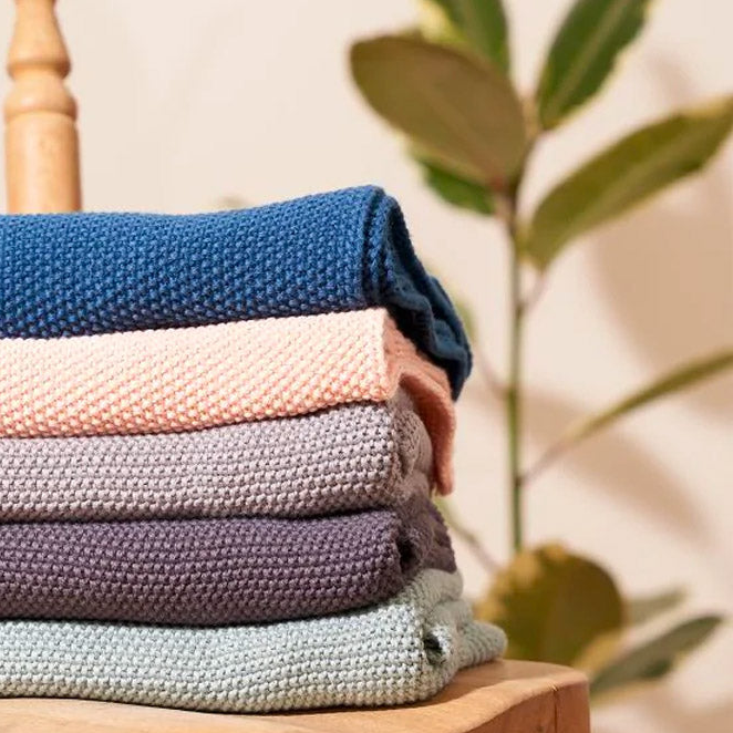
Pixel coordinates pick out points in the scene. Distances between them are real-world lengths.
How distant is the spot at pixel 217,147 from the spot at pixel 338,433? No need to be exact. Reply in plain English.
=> The spot at pixel 217,147 lies at a distance from the spot at pixel 338,433 of about 772 mm.
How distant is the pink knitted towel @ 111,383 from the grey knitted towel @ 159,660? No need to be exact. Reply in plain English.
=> The pink knitted towel @ 111,383 lies at a distance from the grey knitted towel @ 159,660 of about 97 mm.
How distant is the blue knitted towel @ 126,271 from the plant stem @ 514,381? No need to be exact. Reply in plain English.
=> The blue knitted towel @ 126,271 lies at a distance from the plant stem @ 514,381 of about 596 mm.
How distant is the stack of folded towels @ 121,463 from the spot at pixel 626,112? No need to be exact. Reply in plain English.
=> The stack of folded towels @ 121,463 lies at a distance from the spot at pixel 626,112 of about 812 mm.
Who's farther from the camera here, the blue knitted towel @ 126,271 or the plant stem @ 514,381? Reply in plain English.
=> Ranking the blue knitted towel @ 126,271 and the plant stem @ 514,381 by depth, the farther comes out as the plant stem.
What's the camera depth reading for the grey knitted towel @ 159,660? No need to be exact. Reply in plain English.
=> The distance from the camera to the grey knitted towel @ 159,660 is 831 mm.
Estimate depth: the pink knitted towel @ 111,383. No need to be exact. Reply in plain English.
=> The camera is separated from the pink knitted towel @ 111,383 by 851 mm.
